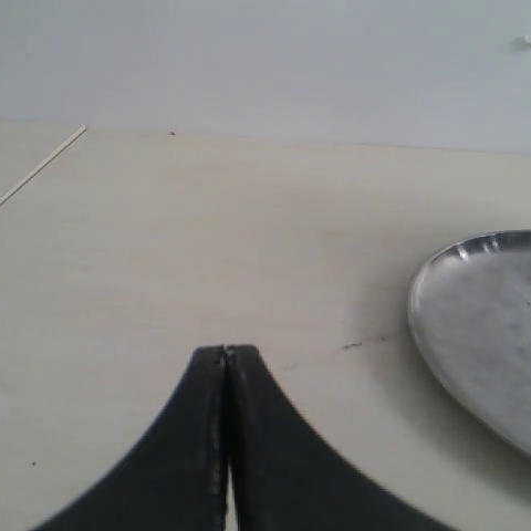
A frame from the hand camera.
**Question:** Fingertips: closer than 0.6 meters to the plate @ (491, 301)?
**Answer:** yes

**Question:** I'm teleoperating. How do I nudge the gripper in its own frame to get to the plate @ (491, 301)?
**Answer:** 0.201 meters right, 0.113 meters down, 0.265 meters forward

